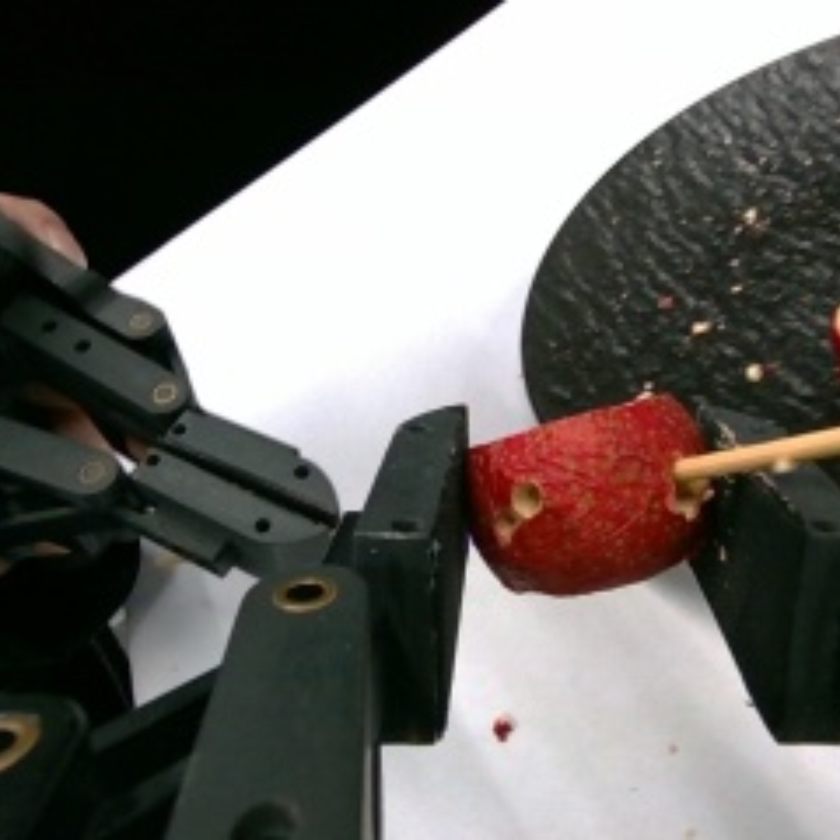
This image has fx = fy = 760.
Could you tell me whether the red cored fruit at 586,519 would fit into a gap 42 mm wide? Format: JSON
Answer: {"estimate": true}
